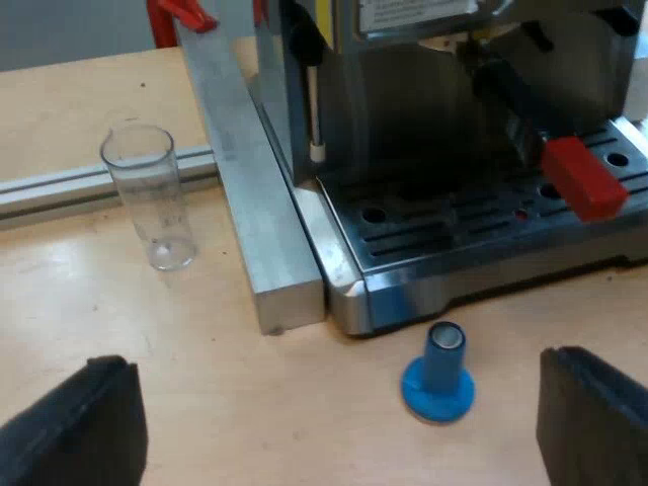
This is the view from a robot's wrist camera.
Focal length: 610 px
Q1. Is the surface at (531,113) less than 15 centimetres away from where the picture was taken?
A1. no

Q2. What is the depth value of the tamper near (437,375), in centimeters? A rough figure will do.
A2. approx. 41 centimetres

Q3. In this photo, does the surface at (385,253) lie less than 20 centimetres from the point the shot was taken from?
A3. no

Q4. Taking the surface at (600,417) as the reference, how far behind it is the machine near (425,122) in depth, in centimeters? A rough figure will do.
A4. approx. 41 centimetres

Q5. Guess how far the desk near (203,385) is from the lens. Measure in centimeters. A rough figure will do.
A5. approx. 45 centimetres

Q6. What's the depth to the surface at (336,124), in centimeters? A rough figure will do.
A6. approx. 48 centimetres

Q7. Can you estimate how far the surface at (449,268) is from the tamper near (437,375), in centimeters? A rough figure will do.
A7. approx. 8 centimetres

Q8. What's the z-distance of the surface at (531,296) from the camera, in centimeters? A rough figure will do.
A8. approx. 50 centimetres

